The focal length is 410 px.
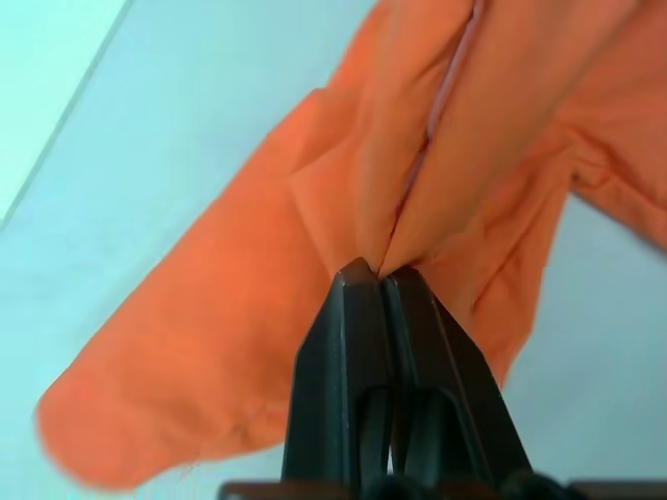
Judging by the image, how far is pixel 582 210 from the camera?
0.190 m

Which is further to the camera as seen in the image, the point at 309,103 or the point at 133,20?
the point at 133,20

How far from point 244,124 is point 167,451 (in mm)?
166

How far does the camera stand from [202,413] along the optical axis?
0.154 metres

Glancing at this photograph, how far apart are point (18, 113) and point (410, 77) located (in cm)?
29.0

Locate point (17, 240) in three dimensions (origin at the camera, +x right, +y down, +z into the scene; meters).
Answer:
(-0.178, -0.006, 0.230)

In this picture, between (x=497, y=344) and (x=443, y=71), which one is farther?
(x=497, y=344)

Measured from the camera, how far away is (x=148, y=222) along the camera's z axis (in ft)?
0.727

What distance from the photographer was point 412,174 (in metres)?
0.074

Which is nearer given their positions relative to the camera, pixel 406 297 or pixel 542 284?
pixel 406 297

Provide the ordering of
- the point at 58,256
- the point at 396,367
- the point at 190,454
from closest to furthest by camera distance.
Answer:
the point at 396,367 < the point at 190,454 < the point at 58,256

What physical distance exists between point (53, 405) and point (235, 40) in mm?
217

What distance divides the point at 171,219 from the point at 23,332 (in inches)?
3.81

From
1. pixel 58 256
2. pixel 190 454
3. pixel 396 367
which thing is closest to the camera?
pixel 396 367

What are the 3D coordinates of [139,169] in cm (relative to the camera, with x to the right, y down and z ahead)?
(-10.9, -4.7, 23.2)

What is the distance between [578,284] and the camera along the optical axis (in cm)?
17.9

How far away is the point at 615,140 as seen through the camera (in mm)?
166

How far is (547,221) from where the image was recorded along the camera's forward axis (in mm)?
166

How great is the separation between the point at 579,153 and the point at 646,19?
0.062 m

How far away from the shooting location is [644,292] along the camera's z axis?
0.572ft

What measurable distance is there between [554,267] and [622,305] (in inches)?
1.22

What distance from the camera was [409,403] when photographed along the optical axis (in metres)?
0.063

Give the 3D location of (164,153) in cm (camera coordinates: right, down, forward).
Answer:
(-9.5, -5.6, 23.3)
